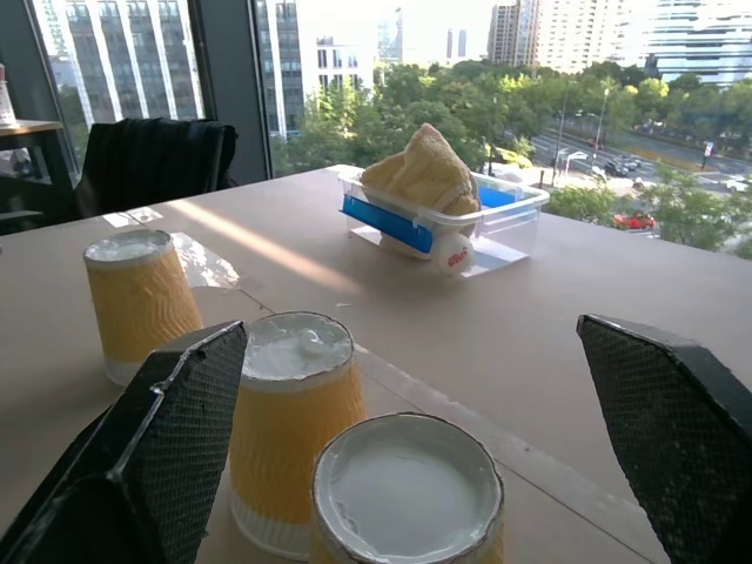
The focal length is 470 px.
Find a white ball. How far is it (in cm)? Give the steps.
Pixel: (452, 253)
Edge pixels: (433, 260), (473, 247)
Size in the image = sqrt((473 - 433)^2 + (260 - 247)^2) = 42 px
Physical size ≈ 3.9 cm
Distance = focal length * physical size / size in the image = 470 * 3.9 / 42 = 43.6 cm
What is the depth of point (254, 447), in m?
0.19
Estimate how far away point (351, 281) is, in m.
0.44
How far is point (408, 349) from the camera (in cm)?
33.6
